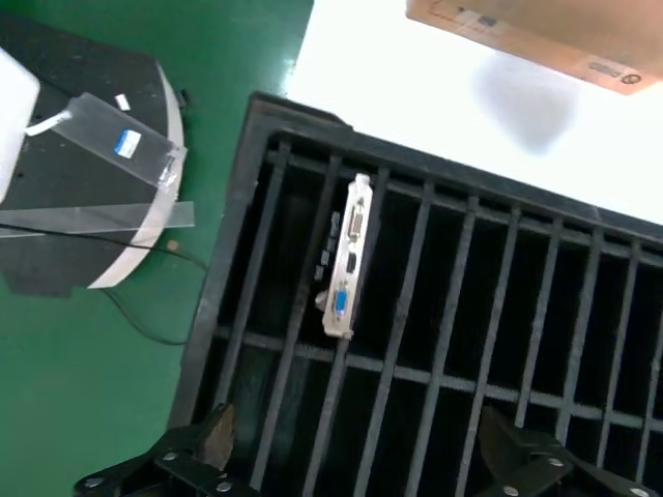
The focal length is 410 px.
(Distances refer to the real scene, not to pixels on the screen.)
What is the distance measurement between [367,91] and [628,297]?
0.331m

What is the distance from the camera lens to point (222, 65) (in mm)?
1096

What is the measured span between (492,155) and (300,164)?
0.898ft

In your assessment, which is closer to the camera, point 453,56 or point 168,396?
point 453,56

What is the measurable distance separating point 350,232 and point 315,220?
1.19 inches

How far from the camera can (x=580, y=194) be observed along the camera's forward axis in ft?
1.625

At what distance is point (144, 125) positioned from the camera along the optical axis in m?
0.853

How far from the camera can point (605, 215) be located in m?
0.323

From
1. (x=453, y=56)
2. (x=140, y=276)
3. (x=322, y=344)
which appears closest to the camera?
(x=322, y=344)

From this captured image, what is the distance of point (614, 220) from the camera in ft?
1.064

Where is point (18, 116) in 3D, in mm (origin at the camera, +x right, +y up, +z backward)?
(-609, 260, -775)

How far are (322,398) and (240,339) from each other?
3.14 inches

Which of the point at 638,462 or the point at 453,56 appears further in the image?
the point at 453,56

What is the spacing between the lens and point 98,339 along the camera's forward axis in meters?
1.022

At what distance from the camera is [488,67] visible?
486mm

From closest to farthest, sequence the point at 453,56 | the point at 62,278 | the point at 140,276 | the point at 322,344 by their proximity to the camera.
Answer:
the point at 322,344 → the point at 453,56 → the point at 62,278 → the point at 140,276

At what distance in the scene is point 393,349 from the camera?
1.045 feet

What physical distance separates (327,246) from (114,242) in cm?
69.1

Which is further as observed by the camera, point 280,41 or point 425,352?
point 280,41

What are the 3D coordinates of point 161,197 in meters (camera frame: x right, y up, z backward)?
(-0.370, 0.116, -0.868)

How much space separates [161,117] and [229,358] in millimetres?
735

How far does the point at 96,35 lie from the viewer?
41.30 inches

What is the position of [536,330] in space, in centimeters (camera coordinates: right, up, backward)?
(16.9, -6.7, -33.8)
